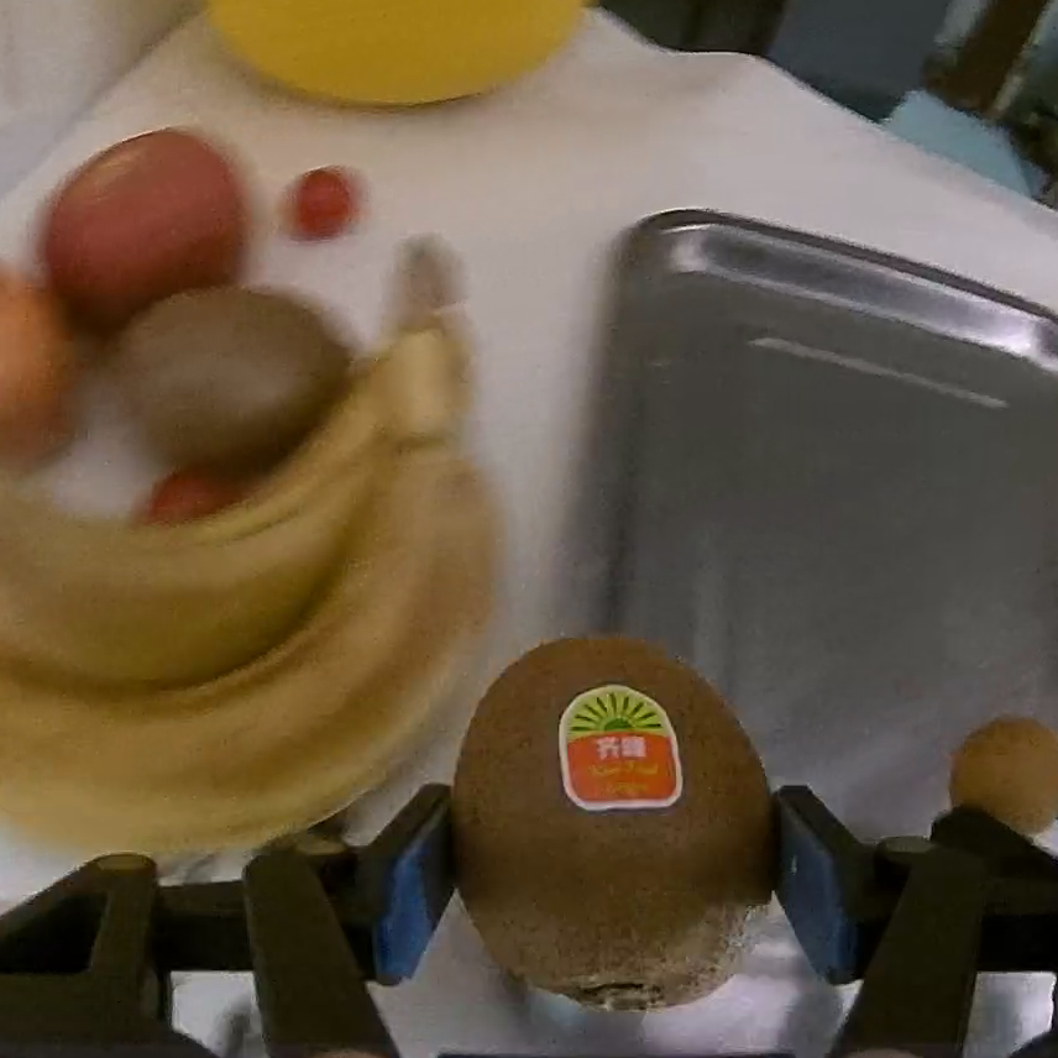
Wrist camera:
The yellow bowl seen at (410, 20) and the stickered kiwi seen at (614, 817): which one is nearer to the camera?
the stickered kiwi
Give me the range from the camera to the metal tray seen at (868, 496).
28.1 cm
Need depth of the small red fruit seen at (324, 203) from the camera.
27.7 cm
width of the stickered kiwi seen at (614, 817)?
4.7 cm
